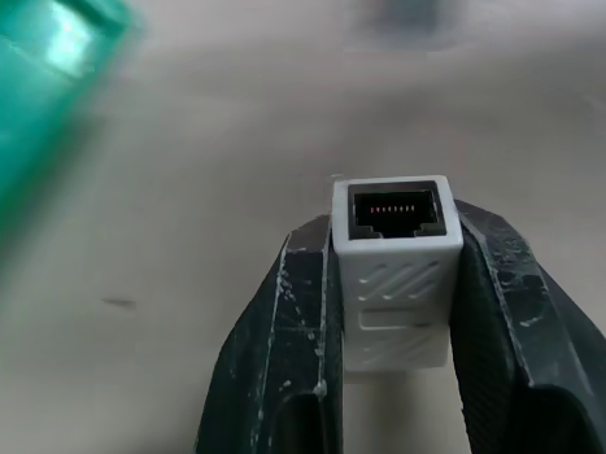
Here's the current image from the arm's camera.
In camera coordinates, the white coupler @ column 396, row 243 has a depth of 8 cm.
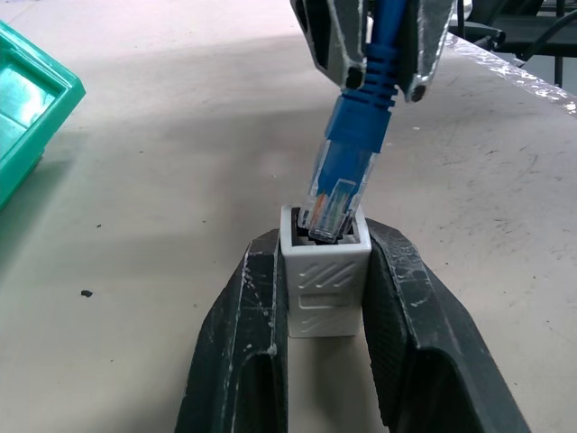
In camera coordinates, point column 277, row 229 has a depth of 9 cm.
